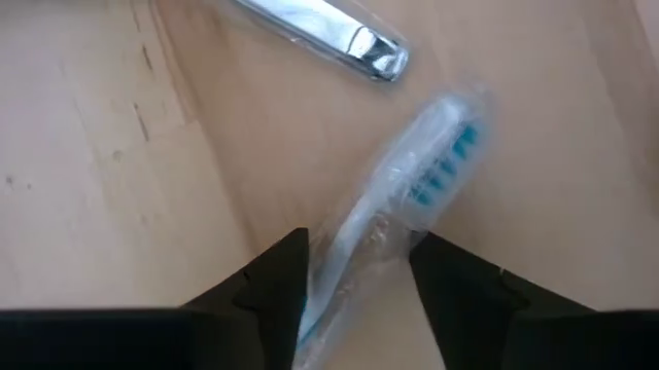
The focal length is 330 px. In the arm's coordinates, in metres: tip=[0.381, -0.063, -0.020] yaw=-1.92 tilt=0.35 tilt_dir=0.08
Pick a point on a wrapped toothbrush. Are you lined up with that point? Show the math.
Wrapped toothbrush: pixel (413, 210)
Going straight down, the gripper lands at: (363, 246)
Error right in the image ≈ 0.014 m
Error up in the image ≈ 0.014 m
Image right, in the arm's axes = (cos(yaw), sin(yaw)) = (cos(-1.92), sin(-1.92)) = (-0.342, -0.940)
Image up, in the arm's axes = (-sin(yaw), cos(yaw)) = (0.940, -0.342)
Move = error right × image right + error up × image up = 0.014 × (-0.342, -0.940) + 0.014 × (0.940, -0.342) = (0.008, -0.018) m
Goal = tip + move = (0.381, -0.063) + (0.008, -0.018) = (0.389, -0.081) m
Length of the move = √(0.008² + (-0.018)²) = 0.01970 m
Lined up (within 0.02 m)? 0.01970 < 0.02, so yes
